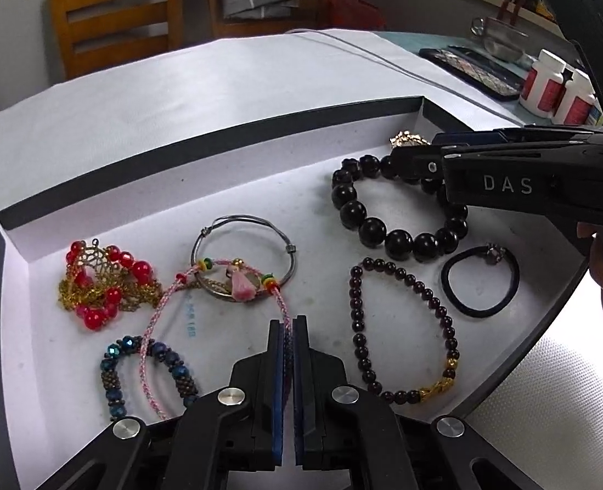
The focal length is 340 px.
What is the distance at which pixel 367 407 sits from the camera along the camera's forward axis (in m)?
0.072

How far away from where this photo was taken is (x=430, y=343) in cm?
14.2

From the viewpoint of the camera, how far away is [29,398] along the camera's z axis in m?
0.099

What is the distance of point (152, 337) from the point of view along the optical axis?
0.133 m

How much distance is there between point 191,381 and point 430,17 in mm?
1177

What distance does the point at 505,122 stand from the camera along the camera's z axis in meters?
0.322

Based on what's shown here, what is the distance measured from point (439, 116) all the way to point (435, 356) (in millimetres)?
173

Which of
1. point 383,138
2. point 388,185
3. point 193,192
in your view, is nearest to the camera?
point 193,192

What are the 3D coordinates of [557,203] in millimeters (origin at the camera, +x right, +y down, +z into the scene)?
(84, -14, 87)

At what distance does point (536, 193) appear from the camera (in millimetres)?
93

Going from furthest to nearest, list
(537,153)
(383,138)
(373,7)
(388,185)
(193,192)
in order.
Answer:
(373,7), (383,138), (388,185), (193,192), (537,153)

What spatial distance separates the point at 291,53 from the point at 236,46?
7.8cm

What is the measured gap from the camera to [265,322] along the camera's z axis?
14.4 cm

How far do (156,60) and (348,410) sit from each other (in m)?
0.439

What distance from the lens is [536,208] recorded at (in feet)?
0.312

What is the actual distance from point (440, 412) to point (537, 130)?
0.158m

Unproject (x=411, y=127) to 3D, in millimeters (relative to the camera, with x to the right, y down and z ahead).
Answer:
(87, -92, 245)

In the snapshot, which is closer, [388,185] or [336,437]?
[336,437]

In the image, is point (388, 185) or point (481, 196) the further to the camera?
point (388, 185)

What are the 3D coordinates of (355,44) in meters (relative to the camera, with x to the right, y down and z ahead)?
(0.081, -0.295, 0.431)

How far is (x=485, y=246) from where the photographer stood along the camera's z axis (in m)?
0.181

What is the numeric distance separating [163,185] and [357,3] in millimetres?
1069

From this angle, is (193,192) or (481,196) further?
(193,192)
